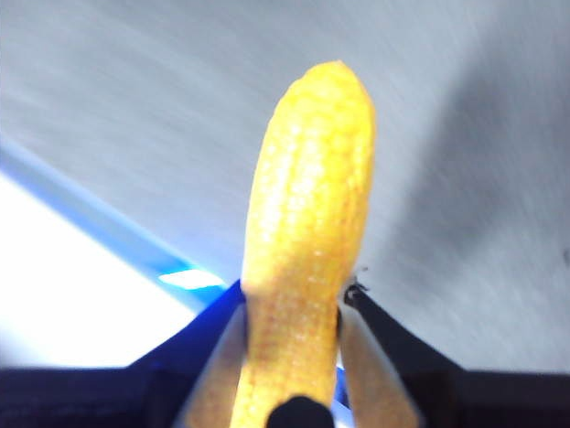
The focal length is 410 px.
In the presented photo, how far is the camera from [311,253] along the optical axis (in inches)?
4.33

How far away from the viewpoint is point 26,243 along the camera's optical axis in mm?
333

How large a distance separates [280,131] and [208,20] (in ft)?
0.653

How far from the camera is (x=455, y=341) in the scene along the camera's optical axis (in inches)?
9.76

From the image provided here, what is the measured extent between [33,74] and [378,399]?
13.30 inches

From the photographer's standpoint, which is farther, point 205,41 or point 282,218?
point 205,41

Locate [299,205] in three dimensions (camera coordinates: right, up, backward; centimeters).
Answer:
(0.4, 0.2, -10.8)

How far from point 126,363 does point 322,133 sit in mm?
282

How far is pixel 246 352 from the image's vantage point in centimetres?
11.8

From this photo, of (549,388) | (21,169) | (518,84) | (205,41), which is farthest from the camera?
(21,169)

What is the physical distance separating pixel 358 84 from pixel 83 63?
0.261 m

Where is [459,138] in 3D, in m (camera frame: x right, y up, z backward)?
(0.101, 0.044, -0.237)

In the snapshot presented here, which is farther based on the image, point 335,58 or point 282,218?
point 335,58

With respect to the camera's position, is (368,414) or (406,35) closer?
(368,414)

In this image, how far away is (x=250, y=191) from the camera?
276mm

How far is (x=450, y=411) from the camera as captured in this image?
6.4cm

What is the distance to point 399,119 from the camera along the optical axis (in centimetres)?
24.5

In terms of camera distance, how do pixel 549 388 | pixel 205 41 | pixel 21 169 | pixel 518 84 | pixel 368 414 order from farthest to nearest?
pixel 21 169 > pixel 205 41 > pixel 518 84 > pixel 368 414 > pixel 549 388

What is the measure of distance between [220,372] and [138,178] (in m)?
0.225

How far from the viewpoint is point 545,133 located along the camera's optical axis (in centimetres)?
22.4

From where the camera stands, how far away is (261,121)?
0.885 feet

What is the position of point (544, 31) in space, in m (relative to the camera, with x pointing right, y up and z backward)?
(0.140, 0.099, -0.219)

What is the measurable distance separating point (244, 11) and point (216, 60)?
3.6 cm
